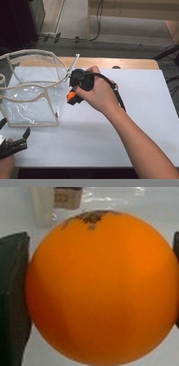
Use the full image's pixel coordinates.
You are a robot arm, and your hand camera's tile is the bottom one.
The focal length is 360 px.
nearest to cam (the orange ball near (103, 288)|the point at (48, 206)):
the orange ball near (103, 288)
nearest to cam (the point at (136, 231)|the point at (93, 206)):
the point at (136, 231)
nearest to cam (the point at (90, 318)|the point at (173, 336)):
the point at (90, 318)
